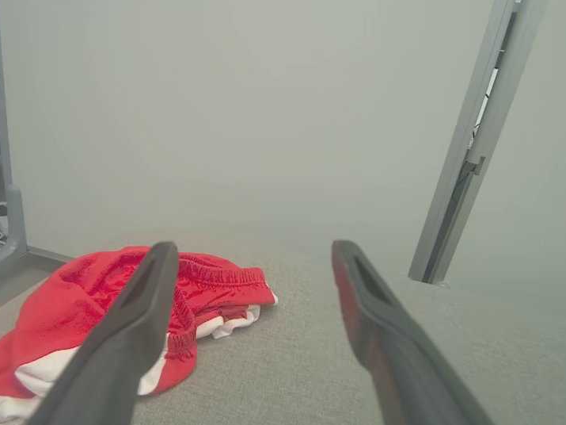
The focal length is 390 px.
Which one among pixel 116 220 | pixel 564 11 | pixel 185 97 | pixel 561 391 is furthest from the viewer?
pixel 116 220

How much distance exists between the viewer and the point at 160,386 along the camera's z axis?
26.8 cm

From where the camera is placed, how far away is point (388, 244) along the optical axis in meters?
0.797

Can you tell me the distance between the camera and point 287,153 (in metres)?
0.779

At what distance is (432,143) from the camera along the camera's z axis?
2.377ft

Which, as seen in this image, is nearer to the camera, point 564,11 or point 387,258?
point 564,11

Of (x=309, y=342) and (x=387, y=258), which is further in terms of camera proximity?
(x=387, y=258)

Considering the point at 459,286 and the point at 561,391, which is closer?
the point at 561,391

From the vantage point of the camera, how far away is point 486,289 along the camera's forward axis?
79.1 cm

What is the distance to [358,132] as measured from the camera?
2.435ft

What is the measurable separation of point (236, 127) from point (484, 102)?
0.453 metres

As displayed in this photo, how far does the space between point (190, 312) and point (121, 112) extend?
646mm

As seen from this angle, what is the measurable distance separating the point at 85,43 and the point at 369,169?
2.081ft

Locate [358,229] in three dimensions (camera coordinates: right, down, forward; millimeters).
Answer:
(153, 35, 798)

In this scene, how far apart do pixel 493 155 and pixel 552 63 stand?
0.554 feet

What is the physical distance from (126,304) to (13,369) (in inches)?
9.06

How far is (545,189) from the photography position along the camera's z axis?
28.12 inches

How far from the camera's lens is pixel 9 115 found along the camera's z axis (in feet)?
2.870

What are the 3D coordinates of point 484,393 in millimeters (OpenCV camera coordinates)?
(164, 148, 317)

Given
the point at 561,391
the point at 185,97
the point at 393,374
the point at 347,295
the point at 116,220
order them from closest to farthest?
the point at 393,374 → the point at 347,295 → the point at 561,391 → the point at 185,97 → the point at 116,220

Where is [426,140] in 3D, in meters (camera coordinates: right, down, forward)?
(0.260, -0.130, 0.724)

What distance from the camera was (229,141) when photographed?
795 millimetres

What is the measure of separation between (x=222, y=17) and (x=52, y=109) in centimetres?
44.4
